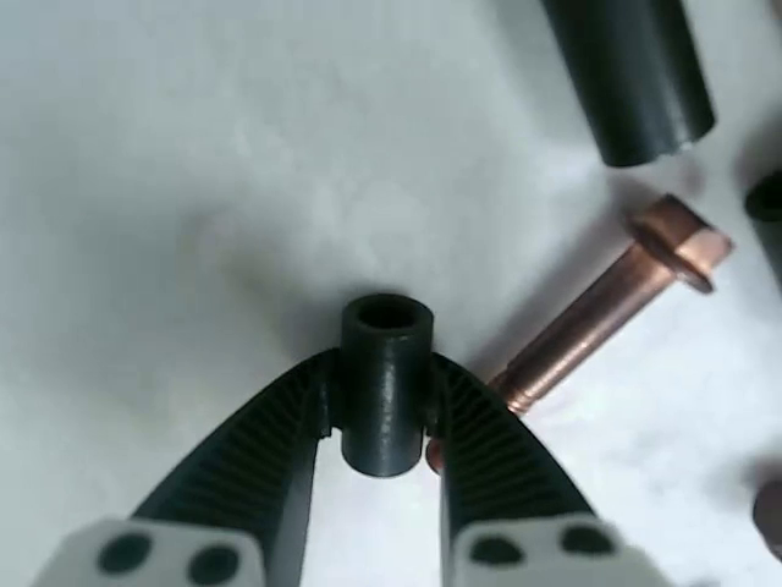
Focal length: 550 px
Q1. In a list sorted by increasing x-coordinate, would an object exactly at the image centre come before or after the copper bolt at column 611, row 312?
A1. Before.

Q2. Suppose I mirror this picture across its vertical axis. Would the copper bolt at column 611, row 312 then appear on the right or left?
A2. Left.

